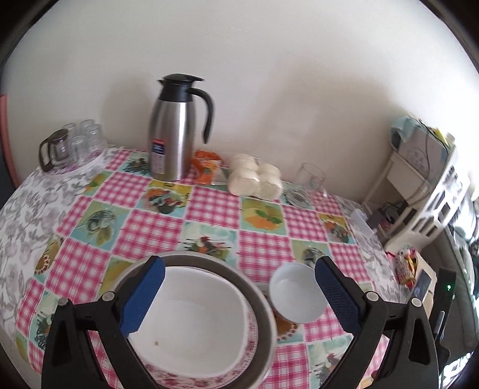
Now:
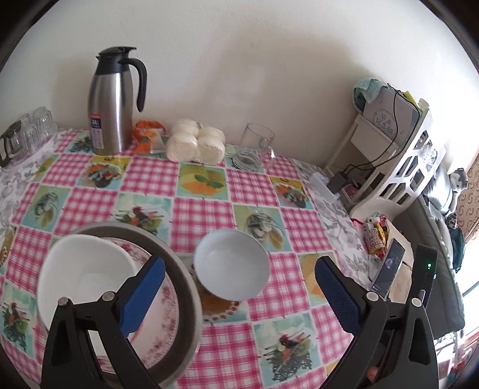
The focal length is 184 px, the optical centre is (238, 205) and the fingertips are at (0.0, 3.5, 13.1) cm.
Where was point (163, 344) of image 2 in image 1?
[241, 362]
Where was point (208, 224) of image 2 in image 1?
[271, 257]
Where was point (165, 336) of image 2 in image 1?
[243, 355]
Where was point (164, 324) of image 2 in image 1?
[244, 345]
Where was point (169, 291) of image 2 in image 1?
[249, 316]
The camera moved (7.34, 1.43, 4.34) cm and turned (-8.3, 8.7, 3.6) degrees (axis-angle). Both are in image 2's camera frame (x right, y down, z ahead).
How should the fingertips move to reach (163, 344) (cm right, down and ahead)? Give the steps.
Match in image 1: (241, 362)
Lens distortion: too large to triangulate
Depth by eye ≈ 15.3 cm
Right of the camera ≈ -8.6 cm
Down from the camera ≈ 15.9 cm
Offset = (right, down, depth) − fingertips = (-8.6, 15.9, 15.3) − (0.0, 3.5, 13.1) = (-8.6, 12.4, 2.2) cm
If I closed now, would that point be between the fingertips? no
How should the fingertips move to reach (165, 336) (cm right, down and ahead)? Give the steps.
Match in image 1: (243, 355)
Lens distortion: too large to triangulate
Depth by eye ≈ 16.3 cm
Right of the camera ≈ -8.7 cm
Down from the camera ≈ 15.4 cm
Offset = (right, down, depth) − fingertips = (-8.7, 15.4, 16.3) − (0.0, 3.5, 13.1) = (-8.7, 11.9, 3.2) cm
If I closed now, would that point be between the fingertips? no
